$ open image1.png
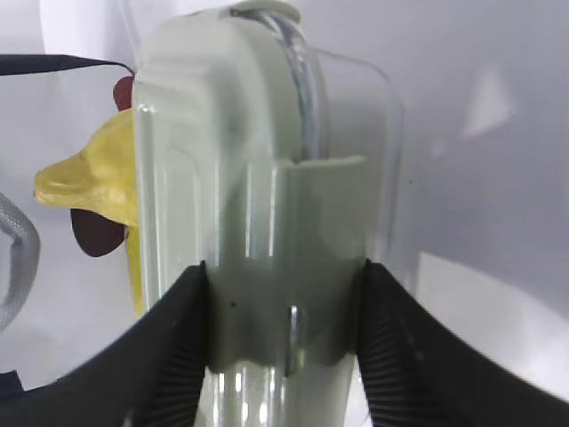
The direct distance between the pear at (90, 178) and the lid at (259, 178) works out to 18.2 cm.
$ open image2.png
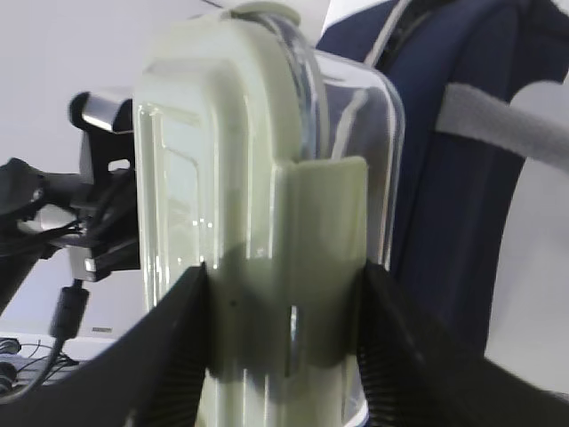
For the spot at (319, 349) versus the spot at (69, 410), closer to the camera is the spot at (69, 410).
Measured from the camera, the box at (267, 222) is 9.3 cm away.
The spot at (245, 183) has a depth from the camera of 9.7 cm.
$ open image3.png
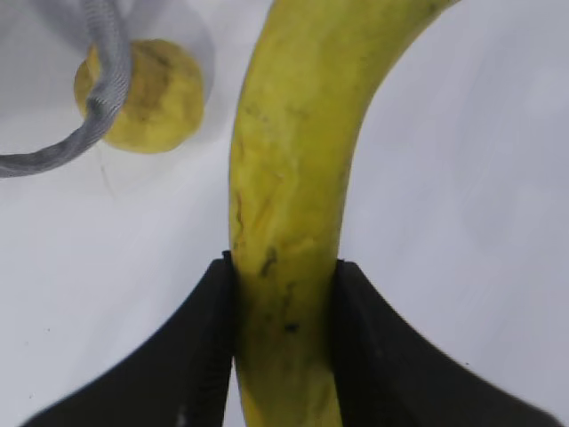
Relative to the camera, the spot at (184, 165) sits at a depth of 30.3 cm.
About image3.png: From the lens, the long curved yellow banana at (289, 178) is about 9.6 cm away.
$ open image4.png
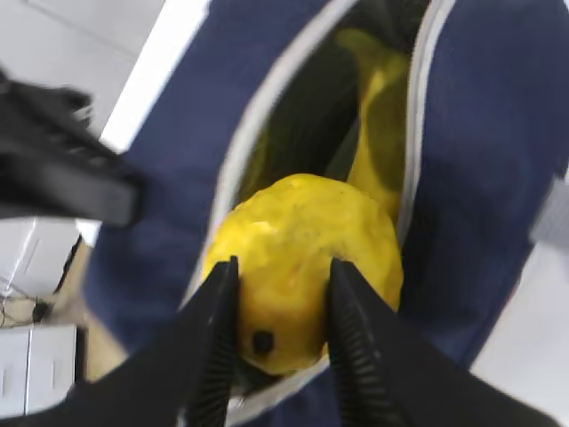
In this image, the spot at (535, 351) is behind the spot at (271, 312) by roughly 16.5 cm.
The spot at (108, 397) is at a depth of 6.2 cm.
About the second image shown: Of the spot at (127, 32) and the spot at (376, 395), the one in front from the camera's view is the spot at (376, 395).
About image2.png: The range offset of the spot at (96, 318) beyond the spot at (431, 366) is 102.3 cm.
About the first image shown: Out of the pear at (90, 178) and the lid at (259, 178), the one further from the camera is the pear.
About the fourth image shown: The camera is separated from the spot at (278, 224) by 11.2 cm.
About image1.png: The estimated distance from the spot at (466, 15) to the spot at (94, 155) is 20.1 cm.
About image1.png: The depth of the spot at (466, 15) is 11.1 cm.
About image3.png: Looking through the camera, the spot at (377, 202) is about 34.5 cm away.
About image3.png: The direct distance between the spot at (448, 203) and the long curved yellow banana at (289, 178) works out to 30.0 cm.
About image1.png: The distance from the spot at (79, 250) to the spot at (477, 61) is 29.9 cm.
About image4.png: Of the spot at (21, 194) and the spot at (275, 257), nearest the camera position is the spot at (275, 257).
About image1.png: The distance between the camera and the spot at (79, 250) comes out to 32.1 cm.
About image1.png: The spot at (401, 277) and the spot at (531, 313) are 4.3 cm apart.
